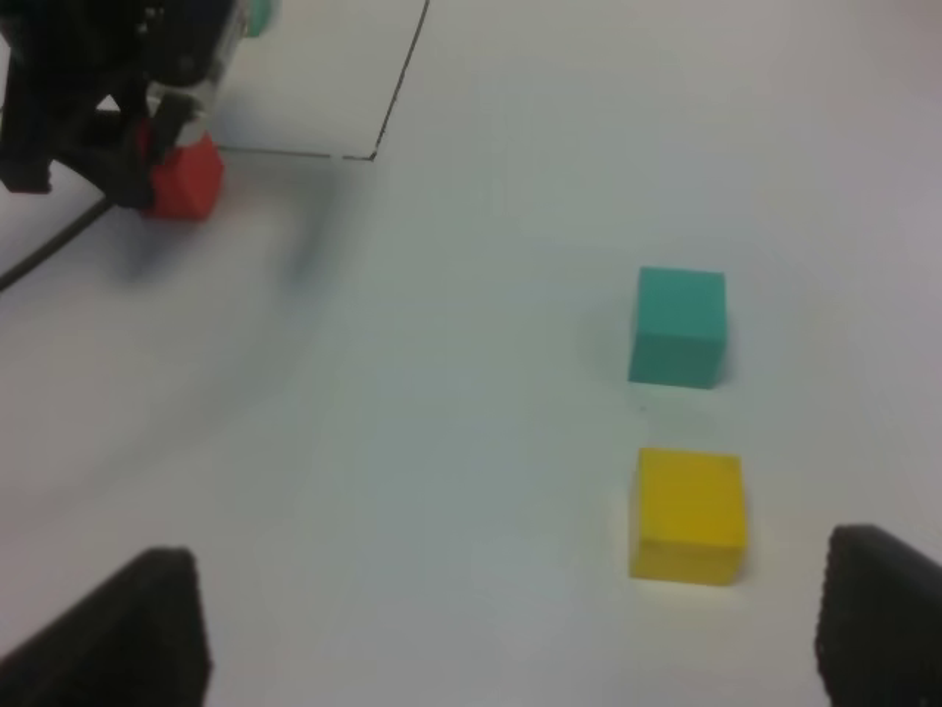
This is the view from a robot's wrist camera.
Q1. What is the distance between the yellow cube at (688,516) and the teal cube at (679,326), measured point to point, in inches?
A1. ~3.7in.

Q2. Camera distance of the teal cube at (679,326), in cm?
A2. ~40.3cm.

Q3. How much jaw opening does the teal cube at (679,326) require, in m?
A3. ~0.040m.

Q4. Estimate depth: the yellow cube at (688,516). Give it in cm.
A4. ~34.6cm.

